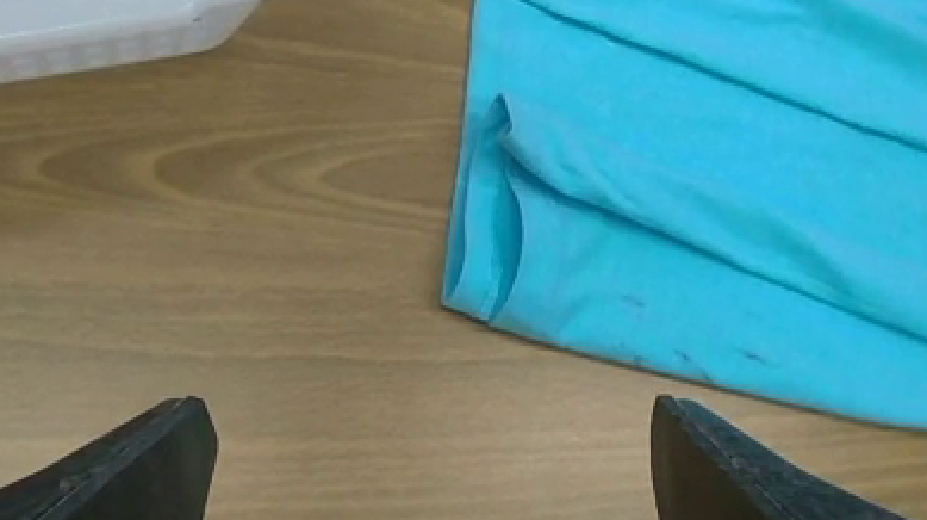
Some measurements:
whats the distance to the cloth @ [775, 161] from the gripper fingers -> About 28.0 cm
